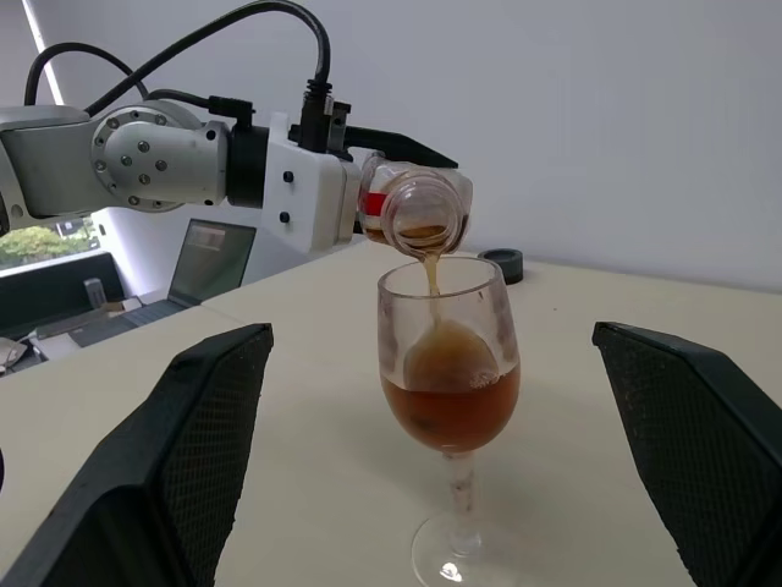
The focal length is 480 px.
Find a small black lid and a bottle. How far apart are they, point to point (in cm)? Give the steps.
Small black lid: at (515, 274), depth ≈ 66.5 cm
Bottle: at (413, 207), depth ≈ 23.5 cm
Gap across the image ≈ 16.7 cm
Depth gap = 66.5 − 23.5 = 43.0 cm
Total distance = √(gap across the image² + depth gap²) = √(16.7² + 43.0²) = 46.1 cm
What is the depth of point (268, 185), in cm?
24.6
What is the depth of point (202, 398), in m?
0.07
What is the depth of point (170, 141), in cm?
26.0
